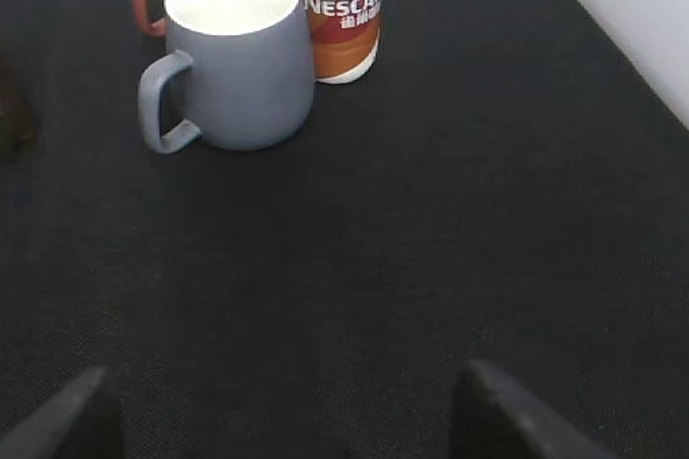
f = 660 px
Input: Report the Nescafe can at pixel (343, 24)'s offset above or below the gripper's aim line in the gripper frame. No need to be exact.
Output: 2 in up
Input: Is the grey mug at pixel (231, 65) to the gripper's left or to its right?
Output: left
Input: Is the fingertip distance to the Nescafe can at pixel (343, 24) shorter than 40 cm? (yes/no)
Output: yes
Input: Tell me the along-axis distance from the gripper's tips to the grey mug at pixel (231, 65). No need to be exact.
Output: 8 in
